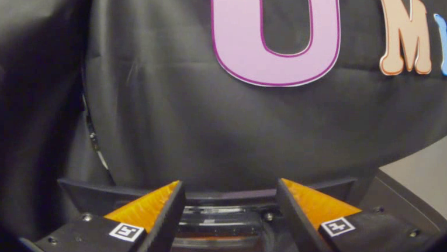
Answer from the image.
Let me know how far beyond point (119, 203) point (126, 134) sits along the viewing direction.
~18.9 centimeters
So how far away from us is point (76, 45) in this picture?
~24.3 centimeters
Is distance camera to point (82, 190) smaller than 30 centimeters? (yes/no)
yes
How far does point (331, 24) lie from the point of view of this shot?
~29.2 centimeters
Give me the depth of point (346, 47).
~31.4 centimeters
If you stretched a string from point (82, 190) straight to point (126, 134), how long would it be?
~20.8 centimeters
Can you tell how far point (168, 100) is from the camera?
~38.7 centimeters
